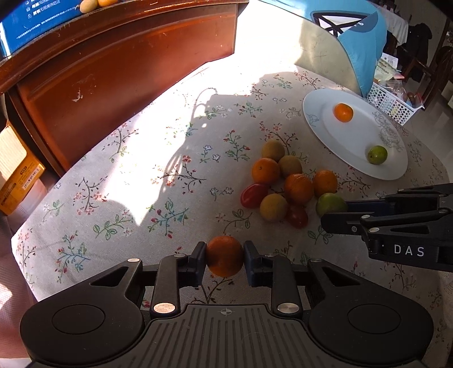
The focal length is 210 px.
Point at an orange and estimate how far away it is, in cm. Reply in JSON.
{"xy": [224, 250], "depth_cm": 13.5}
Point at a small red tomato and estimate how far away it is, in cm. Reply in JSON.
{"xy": [252, 197], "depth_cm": 19.9}
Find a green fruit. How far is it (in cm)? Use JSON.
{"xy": [376, 156], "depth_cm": 23.3}
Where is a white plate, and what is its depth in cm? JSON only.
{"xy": [351, 139], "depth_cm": 27.1}
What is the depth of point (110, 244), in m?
0.175
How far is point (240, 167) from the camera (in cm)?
23.5
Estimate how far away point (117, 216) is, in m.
0.192
